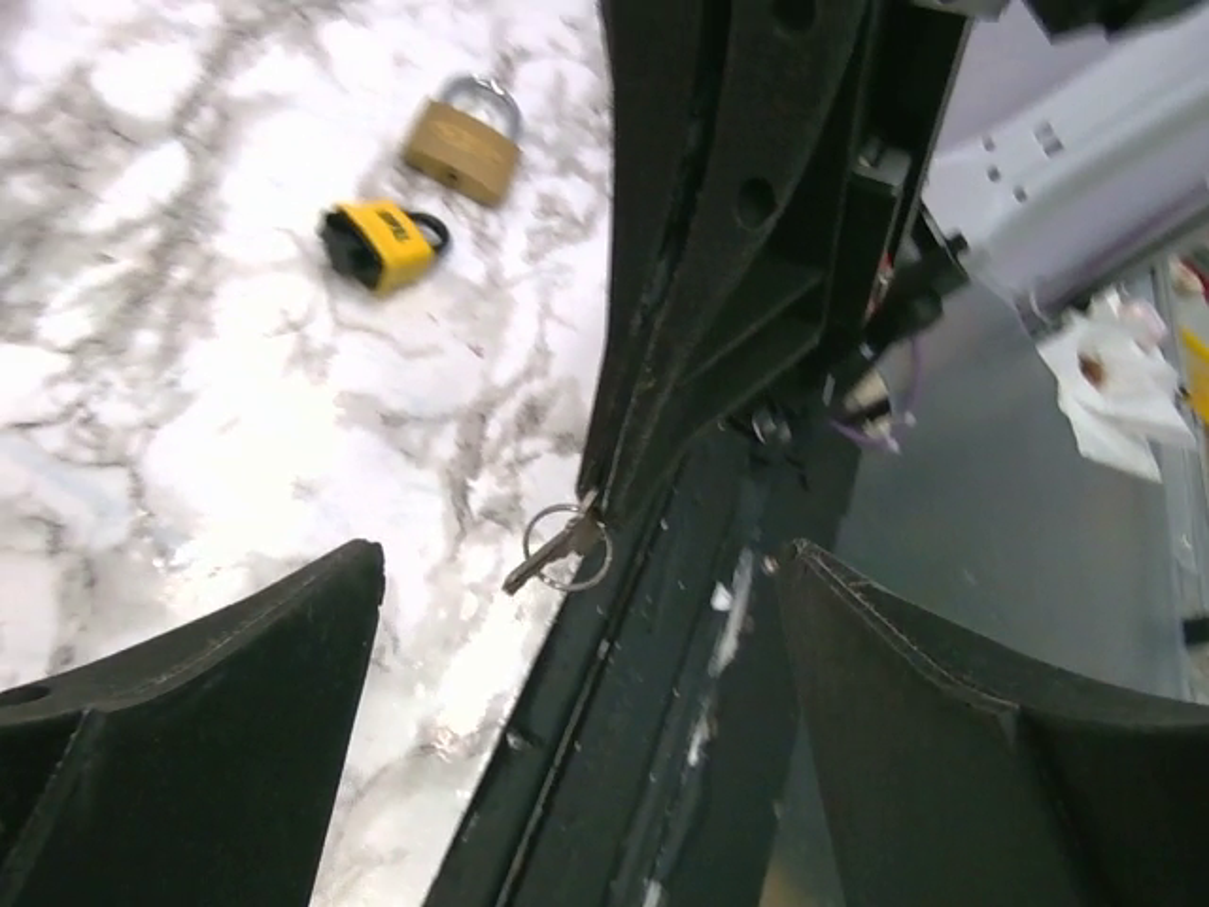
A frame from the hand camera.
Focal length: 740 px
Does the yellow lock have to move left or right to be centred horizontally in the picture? right
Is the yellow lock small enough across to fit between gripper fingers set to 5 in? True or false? true
